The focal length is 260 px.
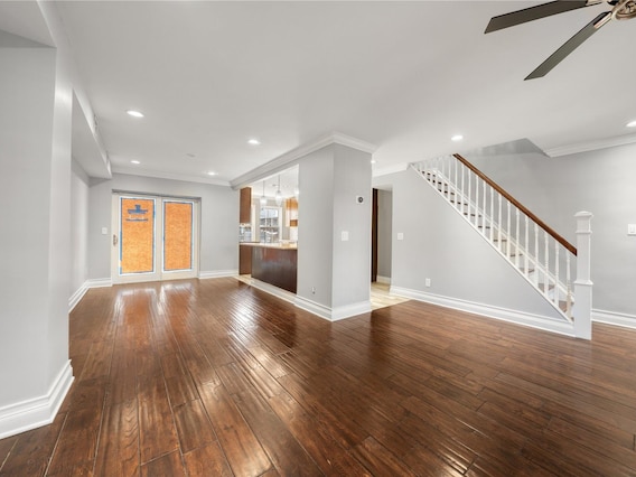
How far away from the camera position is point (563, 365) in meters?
2.31

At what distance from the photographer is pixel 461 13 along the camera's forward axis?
1.59m

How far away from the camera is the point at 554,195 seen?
3948 mm

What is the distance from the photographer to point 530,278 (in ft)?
11.3

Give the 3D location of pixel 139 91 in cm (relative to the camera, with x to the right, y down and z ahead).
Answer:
(-177, -147, 261)

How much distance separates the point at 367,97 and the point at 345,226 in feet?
5.61

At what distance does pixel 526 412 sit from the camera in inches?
66.4

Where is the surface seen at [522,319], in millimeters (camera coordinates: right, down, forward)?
(2771, 1095, 3367)

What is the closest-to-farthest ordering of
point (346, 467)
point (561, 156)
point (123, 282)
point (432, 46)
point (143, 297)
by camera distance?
point (346, 467) → point (432, 46) → point (561, 156) → point (143, 297) → point (123, 282)

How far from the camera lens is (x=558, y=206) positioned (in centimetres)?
392

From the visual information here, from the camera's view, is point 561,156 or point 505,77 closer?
point 505,77

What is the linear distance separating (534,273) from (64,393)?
5249 mm

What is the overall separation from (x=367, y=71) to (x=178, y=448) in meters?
2.93

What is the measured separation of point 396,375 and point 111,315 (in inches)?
157

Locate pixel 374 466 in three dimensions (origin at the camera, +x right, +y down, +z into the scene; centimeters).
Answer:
(29, 116, 129)

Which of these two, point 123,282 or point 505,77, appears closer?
point 505,77

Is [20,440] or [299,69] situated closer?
[20,440]

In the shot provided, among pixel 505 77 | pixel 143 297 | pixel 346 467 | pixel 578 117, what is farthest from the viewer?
pixel 143 297

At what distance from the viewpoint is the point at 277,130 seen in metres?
3.48

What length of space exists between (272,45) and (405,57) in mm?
1030

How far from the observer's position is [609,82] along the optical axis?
2212 mm

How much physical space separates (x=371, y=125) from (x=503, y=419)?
3122 mm

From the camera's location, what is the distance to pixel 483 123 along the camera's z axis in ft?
10.2
